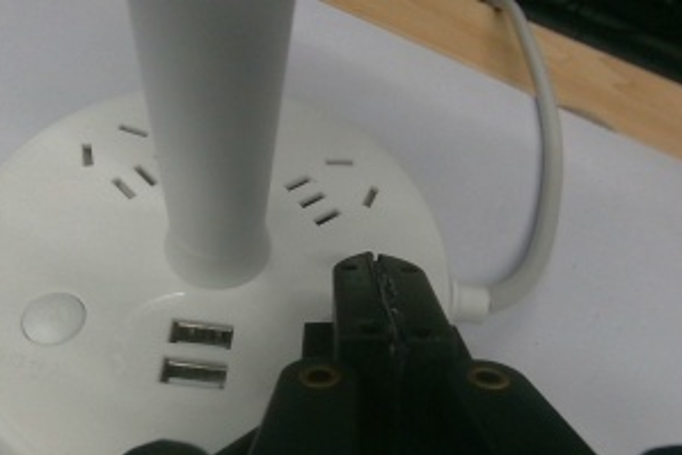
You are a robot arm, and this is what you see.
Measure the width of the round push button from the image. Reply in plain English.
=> Width-wise, the round push button comes in at 1.2 cm.
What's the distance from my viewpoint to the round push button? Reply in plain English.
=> From where the picture was taken, the round push button is about 10.3 cm away.
